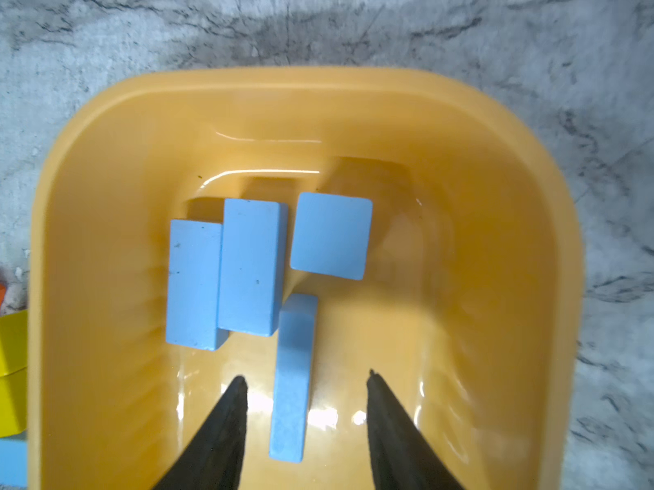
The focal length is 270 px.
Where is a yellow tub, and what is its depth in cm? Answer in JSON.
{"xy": [458, 317], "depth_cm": 11.7}
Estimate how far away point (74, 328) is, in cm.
10.8
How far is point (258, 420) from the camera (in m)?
0.15
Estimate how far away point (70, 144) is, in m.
0.09
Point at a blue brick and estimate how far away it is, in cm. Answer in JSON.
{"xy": [299, 308], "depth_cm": 12.0}
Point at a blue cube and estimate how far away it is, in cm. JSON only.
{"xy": [332, 218], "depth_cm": 10.8}
